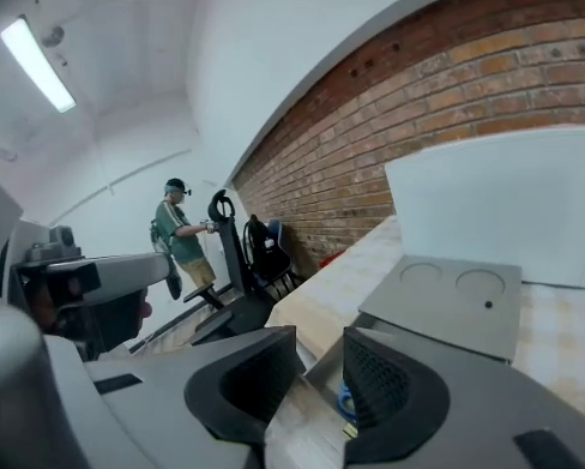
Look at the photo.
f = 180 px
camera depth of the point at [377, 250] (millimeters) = 537
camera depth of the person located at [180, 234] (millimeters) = 1636
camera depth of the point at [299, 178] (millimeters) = 1200
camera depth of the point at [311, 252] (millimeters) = 1567
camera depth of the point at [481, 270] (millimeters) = 206
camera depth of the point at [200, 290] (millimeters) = 1238
